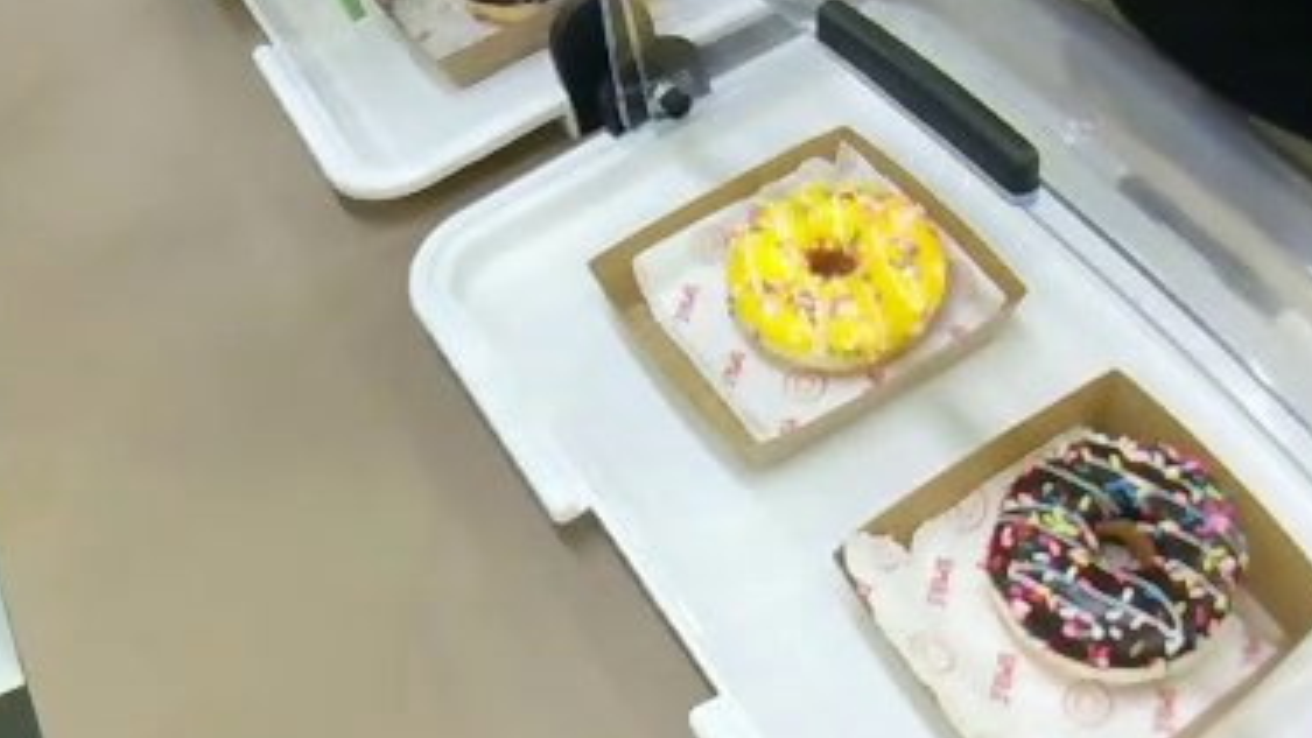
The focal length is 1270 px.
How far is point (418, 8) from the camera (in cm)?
73.3
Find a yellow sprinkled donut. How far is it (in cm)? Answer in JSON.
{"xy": [837, 267], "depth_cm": 52.6}
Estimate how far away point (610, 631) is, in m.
0.491
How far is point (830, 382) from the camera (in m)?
0.522
